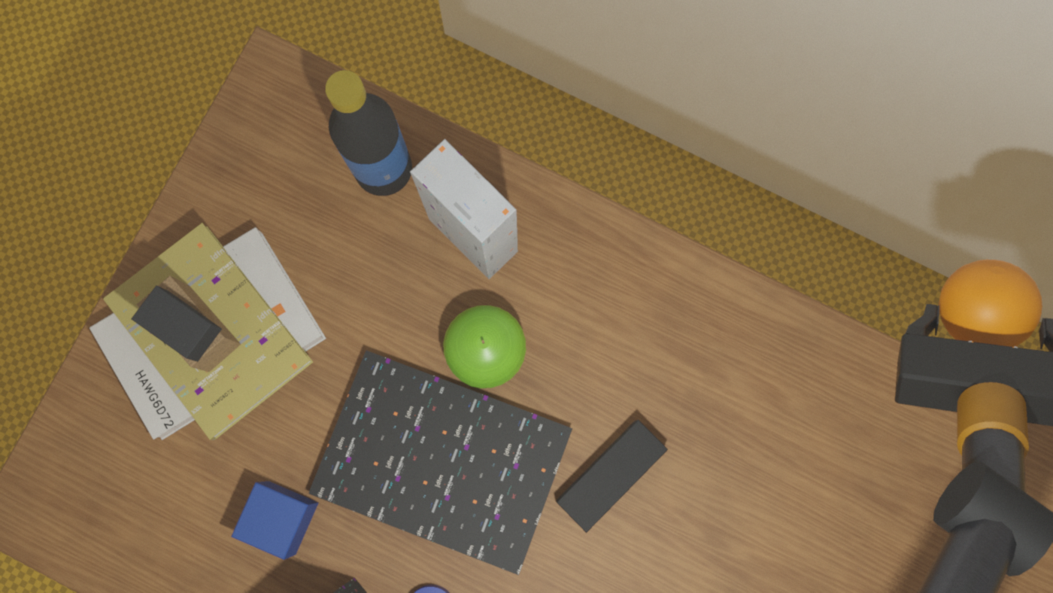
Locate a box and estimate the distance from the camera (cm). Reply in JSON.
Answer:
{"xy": [467, 208], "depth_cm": 87.0}

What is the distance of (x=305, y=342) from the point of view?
1010 mm

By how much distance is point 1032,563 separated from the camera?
2.318 feet

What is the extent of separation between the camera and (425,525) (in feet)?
3.244

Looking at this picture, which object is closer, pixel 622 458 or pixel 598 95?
pixel 622 458

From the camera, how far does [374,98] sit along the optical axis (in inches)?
35.51

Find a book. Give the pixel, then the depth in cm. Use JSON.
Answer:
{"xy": [441, 462], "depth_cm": 99.8}

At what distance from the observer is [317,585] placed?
0.999 meters

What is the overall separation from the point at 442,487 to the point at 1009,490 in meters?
0.501

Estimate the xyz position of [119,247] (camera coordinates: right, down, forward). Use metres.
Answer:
(-0.698, -0.085, 1.784)

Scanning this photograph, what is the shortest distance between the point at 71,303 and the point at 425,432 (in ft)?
3.376

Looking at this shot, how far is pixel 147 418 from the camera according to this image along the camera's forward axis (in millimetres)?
998

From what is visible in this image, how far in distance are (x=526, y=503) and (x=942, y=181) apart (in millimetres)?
814

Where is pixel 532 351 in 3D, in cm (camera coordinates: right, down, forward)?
(0.6, 5.4, 103.4)

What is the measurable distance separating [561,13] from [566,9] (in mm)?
22

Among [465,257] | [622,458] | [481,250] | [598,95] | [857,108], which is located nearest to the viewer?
[481,250]

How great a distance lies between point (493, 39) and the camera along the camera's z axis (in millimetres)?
1758

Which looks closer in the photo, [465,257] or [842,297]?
[465,257]

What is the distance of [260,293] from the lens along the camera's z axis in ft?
3.338
